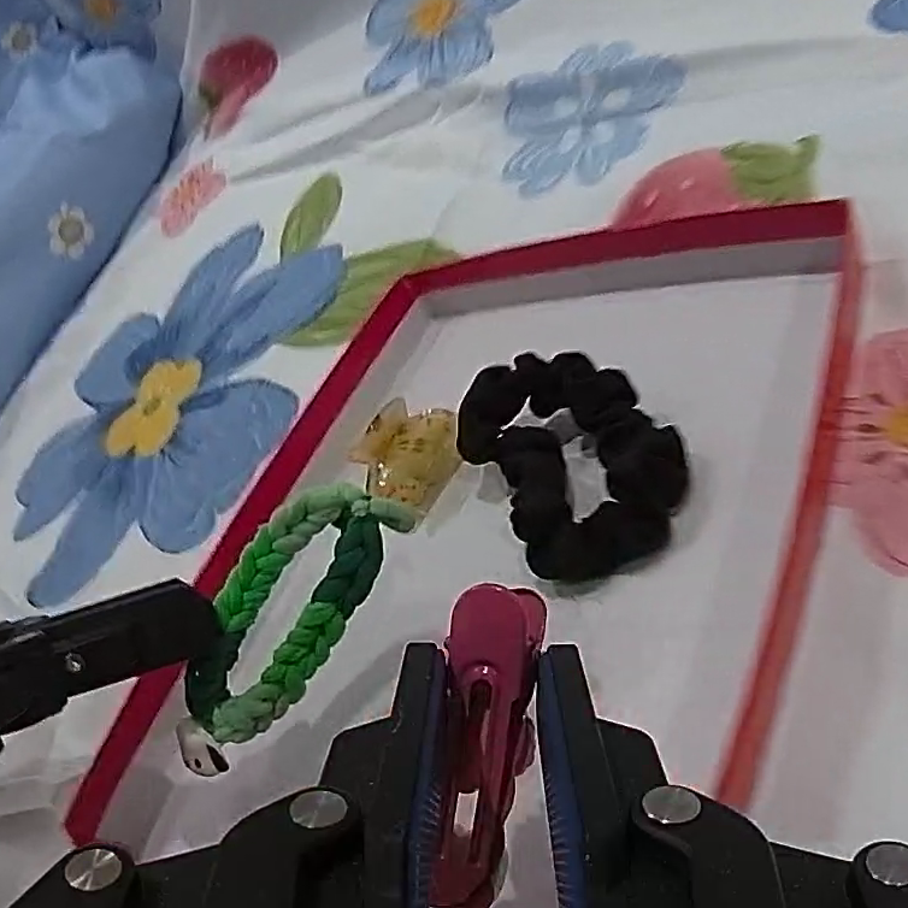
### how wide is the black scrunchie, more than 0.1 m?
nope

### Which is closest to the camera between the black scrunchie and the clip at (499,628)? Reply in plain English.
The black scrunchie and the clip at (499,628) differ in depth, and the closer of them is the clip.

